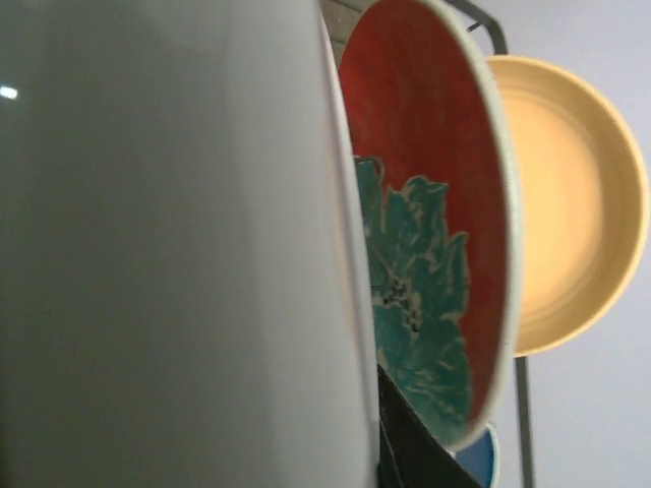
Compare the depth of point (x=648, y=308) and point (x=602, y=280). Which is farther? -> point (x=648, y=308)
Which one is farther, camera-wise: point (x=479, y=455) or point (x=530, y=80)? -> point (x=479, y=455)
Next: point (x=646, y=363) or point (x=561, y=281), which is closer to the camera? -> point (x=561, y=281)
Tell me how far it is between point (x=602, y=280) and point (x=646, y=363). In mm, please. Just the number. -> 262
